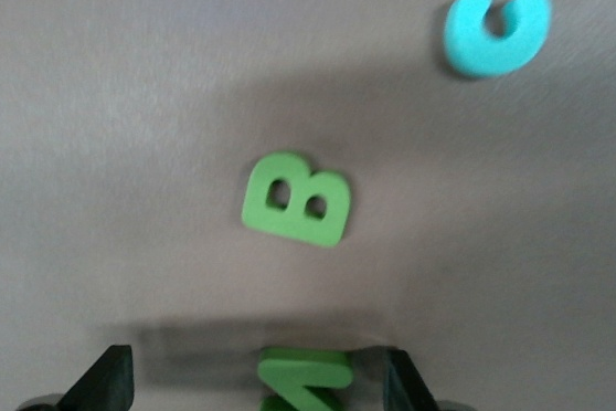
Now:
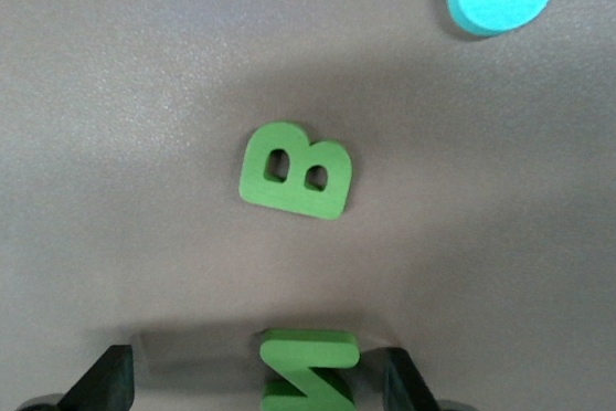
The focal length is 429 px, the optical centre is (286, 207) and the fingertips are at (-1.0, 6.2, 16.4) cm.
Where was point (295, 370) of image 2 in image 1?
[290, 388]
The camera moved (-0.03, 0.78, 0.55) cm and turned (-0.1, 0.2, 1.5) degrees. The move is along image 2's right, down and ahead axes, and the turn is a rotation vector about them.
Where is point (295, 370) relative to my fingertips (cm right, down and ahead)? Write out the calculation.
Match in image 1: (290, 388)
Lens distortion: small
Without the rotation = (290, 388) rotated by (0.1, -0.2, -1.5) degrees = (293, 387)
Shift in y = 387 - 370 = 17 px
Pixels from centre = 387 - 207 = 180 px
Depth = (focal length * move down - pixels from centre * move ahead) / shift = (429 * 0.78 - 180 * 0.55) / 17 = (334.62 - 99) / 17 = 235.62 / 17 = 13.9 cm
Right of the camera = (x - centre x) * depth / focal length = (295 - 286) * 13.9 / 429 = 0.3 cm
Down from the camera = (y - centre y) * depth / focal length = (370 - 207) * 13.9 / 429 = 5.3 cm
From the fingertips = (right, down, depth) - fingertips = (0.3, 5.3, 13.9) - (-1.0, 6.2, 16.4) = (1.3, -0.9, -2.5) cm
If I closed now, would that point be between the fingertips? maybe
